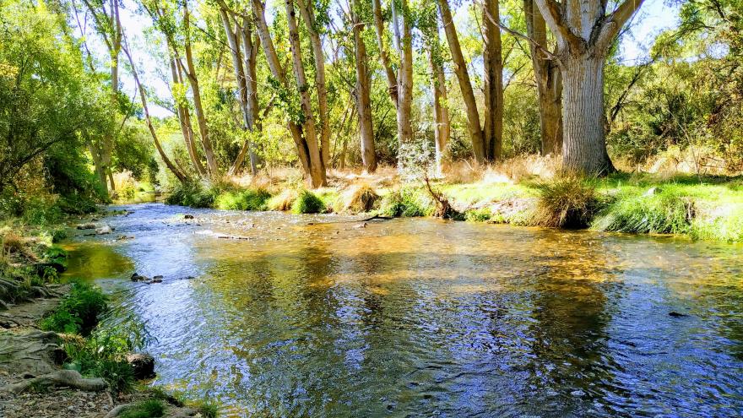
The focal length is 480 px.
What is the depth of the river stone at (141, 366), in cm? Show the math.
Endpoints: (127, 361), (155, 361)
Physical span ≈ 23.8 cm
Apparent span = 155 - 127 = 28 px
Distance from the camera = focal length * physical span / apparent span = 480 * 23.8 / 28 = 408.0 cm
